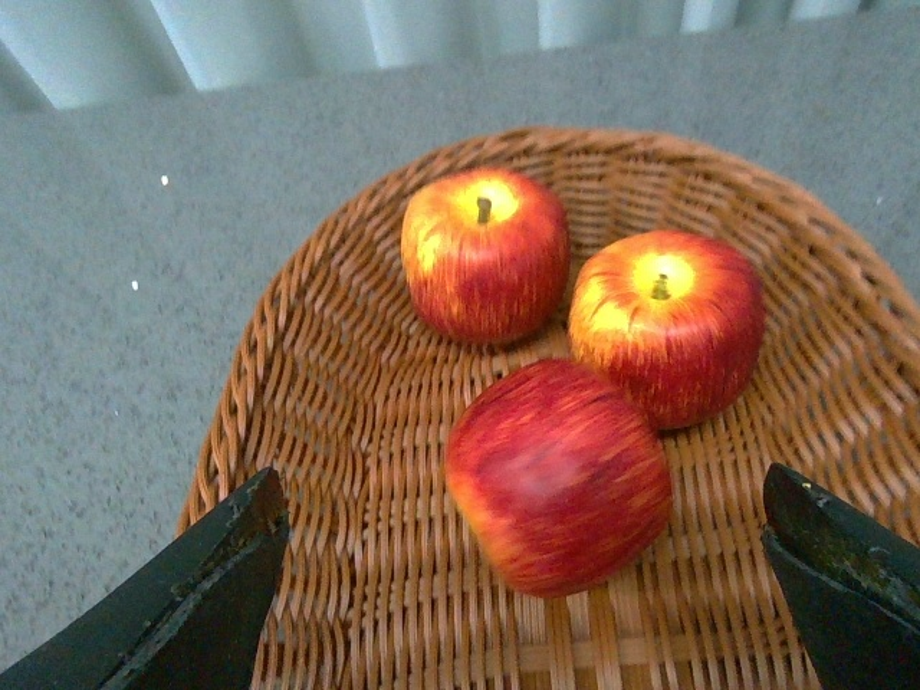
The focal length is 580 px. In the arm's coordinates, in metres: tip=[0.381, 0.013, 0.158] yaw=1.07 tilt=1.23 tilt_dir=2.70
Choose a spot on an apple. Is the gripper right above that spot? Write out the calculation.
Apple: pixel (557, 473)
Spot straight below the gripper: (535, 647)
Error right in the image ≈ 0.010 m
Error up in the image ≈ 0.026 m
Image right, in the arm's axes = (cos(yaw), sin(yaw)) = (cos(1.07), sin(1.07)) = (0.480, 0.877)
Image up, in the arm's axes = (-sin(yaw), cos(yaw)) = (-0.877, 0.480)
Move = error right × image right + error up × image up = 0.010 × (0.480, 0.877) + 0.026 × (-0.877, 0.480) = (-0.018, 0.021) m
New position = tip + move = (0.381, 0.013) + (-0.018, 0.021) = (0.363, 0.034) m
Distance to move = √((-0.018)² + 0.021²) = 0.028 m
Lined up (within 0.02 m)? 0.028 ≥ 0.02, so no
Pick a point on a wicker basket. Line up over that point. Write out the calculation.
Wicker basket: pixel (342, 396)
Spot straight below the gripper: (535, 647)
Error right in the image ≈ -0.075 m
Error up in the image ≈ 0.096 m
Image right, in the arm's axes = (cos(yaw), sin(yaw)) = (cos(1.07), sin(1.07)) = (0.480, 0.877)
Image up, in the arm's axes = (-sin(yaw), cos(yaw)) = (-0.877, 0.480)
Move = error right × image right + error up × image up = -0.075 × (0.480, 0.877) + 0.096 × (-0.877, 0.480) = (-0.120, -0.020) m
New position = tip + move = (0.381, 0.013) + (-0.120, -0.020) = (0.261, -0.007) m
Distance to move = √((-0.120)² + (-0.020)²) = 0.122 m
Lined up to begin with (within 0.02 m)? 0.122 ≥ 0.02, so no
